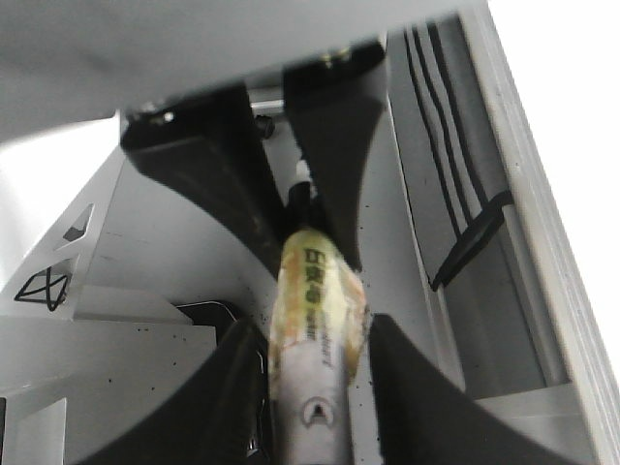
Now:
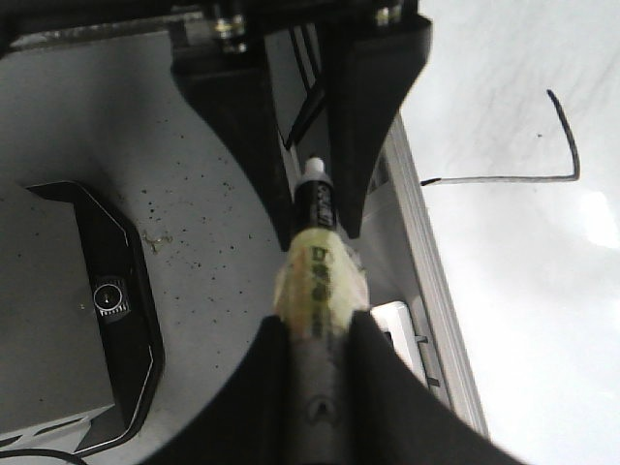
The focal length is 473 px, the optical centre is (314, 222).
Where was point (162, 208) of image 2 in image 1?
hidden
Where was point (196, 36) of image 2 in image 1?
moved
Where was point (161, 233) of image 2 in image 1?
hidden
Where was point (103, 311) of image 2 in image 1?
hidden
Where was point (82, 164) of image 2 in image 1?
[233, 281]
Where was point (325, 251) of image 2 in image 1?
moved
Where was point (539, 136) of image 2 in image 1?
out of view
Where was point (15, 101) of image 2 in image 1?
[184, 222]
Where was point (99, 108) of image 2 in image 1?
hidden
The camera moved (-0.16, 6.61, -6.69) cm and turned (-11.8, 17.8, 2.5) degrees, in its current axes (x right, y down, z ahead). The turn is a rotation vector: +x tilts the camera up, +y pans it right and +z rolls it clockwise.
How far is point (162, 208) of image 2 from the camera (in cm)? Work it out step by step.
In image 1: hidden, so can't triangulate
Estimated depth ≈ 111.6 cm
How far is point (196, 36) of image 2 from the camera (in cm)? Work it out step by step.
In image 1: it moved, so can't triangulate
Estimated depth ≈ 10.8 cm
